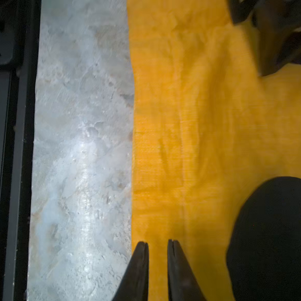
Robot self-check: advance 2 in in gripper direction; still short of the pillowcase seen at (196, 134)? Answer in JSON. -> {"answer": true}
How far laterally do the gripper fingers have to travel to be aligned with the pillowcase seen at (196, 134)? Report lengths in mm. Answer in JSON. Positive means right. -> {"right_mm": 37}
